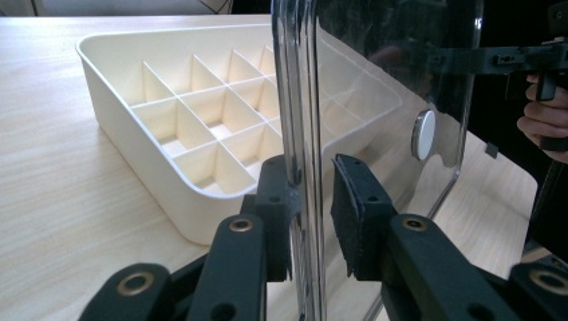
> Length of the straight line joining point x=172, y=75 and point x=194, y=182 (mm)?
~135 mm
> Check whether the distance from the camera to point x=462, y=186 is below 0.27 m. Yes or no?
no
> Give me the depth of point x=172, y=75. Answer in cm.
~32.0 cm
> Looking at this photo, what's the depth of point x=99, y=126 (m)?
~0.278 m
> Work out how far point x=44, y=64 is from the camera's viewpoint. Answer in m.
~0.312 m
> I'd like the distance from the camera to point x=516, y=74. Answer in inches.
~12.0 in
